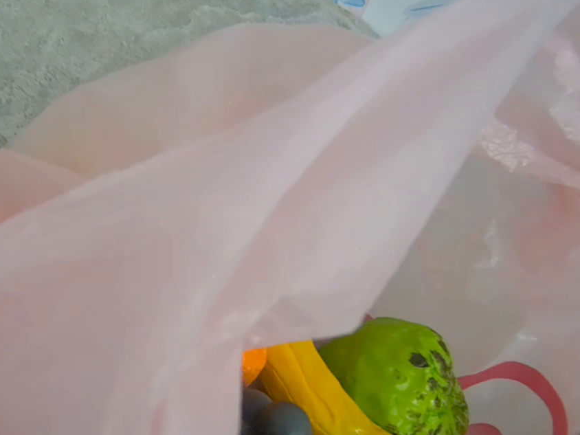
Ranking pixel (218, 11) and pixel (306, 7) by distance from the camera, which comes out farther?
Comparing pixel (306, 7) and pixel (218, 11), the more distant object is pixel (306, 7).
Ranking pixel (452, 47) and pixel (423, 374) by distance from the camera, which comes out farther?
Comparing pixel (423, 374) and pixel (452, 47), the more distant object is pixel (423, 374).
Ranking pixel (378, 428) and pixel (150, 2) by distance from the camera, which comes out farther?
Comparing pixel (150, 2) and pixel (378, 428), the more distant object is pixel (150, 2).
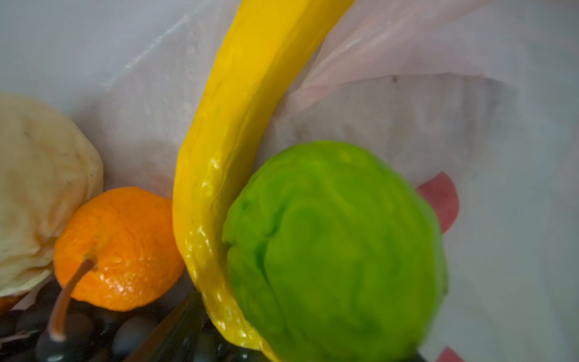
Ranking the pale pear located at (31, 190) and pixel (130, 103) by distance from the camera, which comes out farther?
Comparing pixel (130, 103) and the pale pear located at (31, 190), the more distant object is pixel (130, 103).
Ranking the yellow banana located at (237, 125) and pixel (470, 246) by distance from the camera, which comes out farther?
Comparing pixel (470, 246) and the yellow banana located at (237, 125), the more distant object is pixel (470, 246).
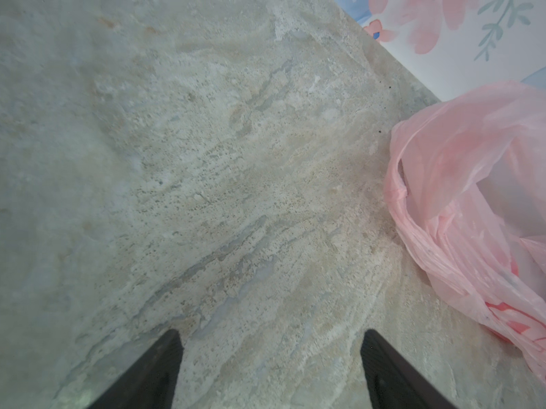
Ranking pixel (240, 347) and pixel (542, 281) by distance from the camera, which comes out farther?
Comparing pixel (542, 281) and pixel (240, 347), the more distant object is pixel (542, 281).
Ranking pixel (299, 38) and pixel (195, 102) by distance from the camera, which comes out farther?
Comparing pixel (195, 102) and pixel (299, 38), the more distant object is pixel (299, 38).
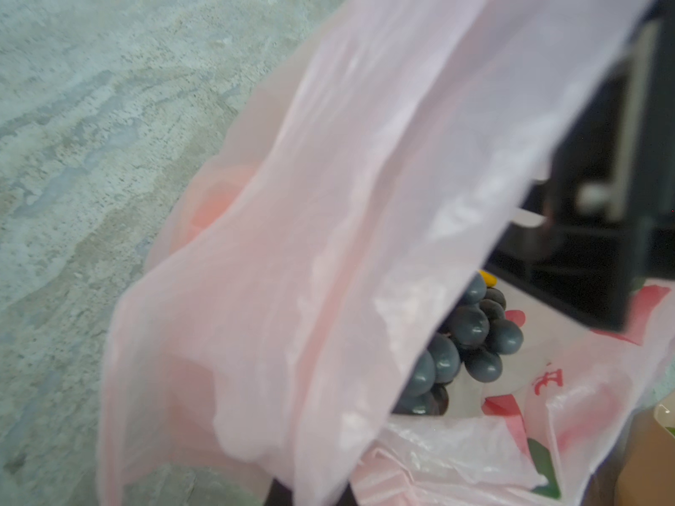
Ranking pixel (9, 357) and pixel (91, 20) by distance from the camera, which comes out farther?
Comparing pixel (91, 20) and pixel (9, 357), the more distant object is pixel (91, 20).
Ranking pixel (203, 97) and pixel (146, 196) by distance from the camera, which comes out farther?
Comparing pixel (146, 196) and pixel (203, 97), the more distant object is pixel (203, 97).
